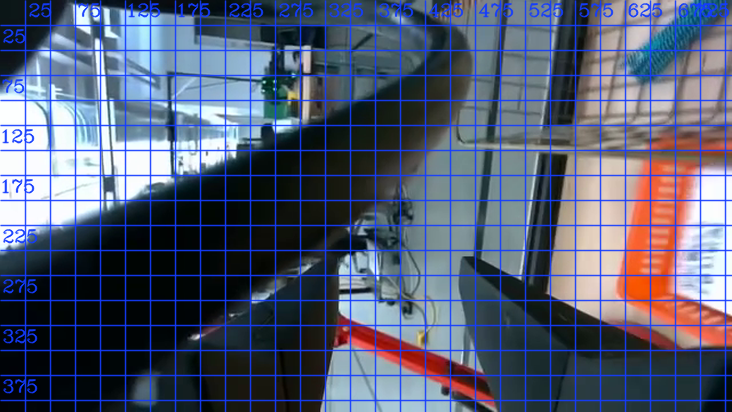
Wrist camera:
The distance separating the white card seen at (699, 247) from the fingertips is 9.8 inches.
